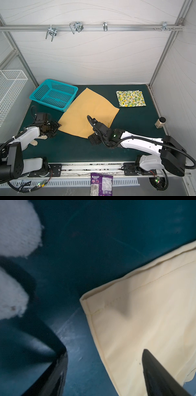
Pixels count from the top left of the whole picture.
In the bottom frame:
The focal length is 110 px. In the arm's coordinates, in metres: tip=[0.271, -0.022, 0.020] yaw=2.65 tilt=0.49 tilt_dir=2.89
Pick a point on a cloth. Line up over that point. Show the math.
Cloth: pixel (170, 310)
Going straight down, the gripper lands at: (97, 347)
Gap right in the image ≈ 0.105 m
Gap up in the image ≈ 0.012 m
Image right, in the arm's axes = (cos(yaw), sin(yaw)) = (cos(2.65), sin(2.65)) = (-0.882, 0.472)
Image up, in the arm's axes = (-sin(yaw), cos(yaw)) = (-0.472, -0.882)
Move = gap right · image right + gap up · image up = 0.105 · (-0.882, 0.472) + 0.012 · (-0.472, -0.882) = (-0.098, 0.039) m
New position = tip + move = (0.271, -0.022) + (-0.098, 0.039) = (0.173, 0.017) m
Length of the move = √((-0.098)² + 0.039²) = 0.105 m
Lined up before moving (within 0.02 m)? 0.105 ≥ 0.02, so no
